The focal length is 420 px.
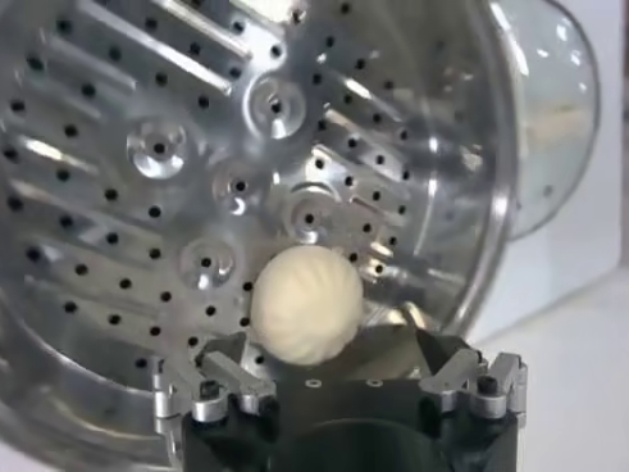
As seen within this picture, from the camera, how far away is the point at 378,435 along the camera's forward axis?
0.417 ft

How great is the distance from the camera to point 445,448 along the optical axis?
0.13m

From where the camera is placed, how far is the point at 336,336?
0.850 ft

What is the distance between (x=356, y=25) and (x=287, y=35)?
4.7 centimetres

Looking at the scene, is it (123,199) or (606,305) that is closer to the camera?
(123,199)

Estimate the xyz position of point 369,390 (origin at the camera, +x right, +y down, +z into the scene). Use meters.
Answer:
(0.020, 0.056, 0.153)

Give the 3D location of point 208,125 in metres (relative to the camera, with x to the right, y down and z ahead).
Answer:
(-0.061, -0.064, 0.244)

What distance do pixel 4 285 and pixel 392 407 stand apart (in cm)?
21.2

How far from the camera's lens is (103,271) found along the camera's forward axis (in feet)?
0.80

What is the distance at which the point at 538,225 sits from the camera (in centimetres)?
57.4

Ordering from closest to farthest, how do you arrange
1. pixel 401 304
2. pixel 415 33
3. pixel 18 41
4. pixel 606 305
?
pixel 18 41, pixel 415 33, pixel 401 304, pixel 606 305

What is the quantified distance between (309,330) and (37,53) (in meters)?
0.20

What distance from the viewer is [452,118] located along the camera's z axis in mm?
279

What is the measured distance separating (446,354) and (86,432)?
16.9 cm

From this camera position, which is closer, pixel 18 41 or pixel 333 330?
pixel 18 41

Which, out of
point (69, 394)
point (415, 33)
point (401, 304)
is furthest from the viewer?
point (401, 304)

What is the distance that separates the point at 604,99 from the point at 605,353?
0.34 metres

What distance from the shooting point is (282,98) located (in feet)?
0.84

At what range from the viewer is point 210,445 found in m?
0.13

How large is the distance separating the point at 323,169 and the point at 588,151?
19.20 inches

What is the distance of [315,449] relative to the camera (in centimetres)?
12.4

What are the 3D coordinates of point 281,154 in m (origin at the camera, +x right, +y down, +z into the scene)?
(-0.021, -0.051, 0.265)

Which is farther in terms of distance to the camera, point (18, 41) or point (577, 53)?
point (577, 53)
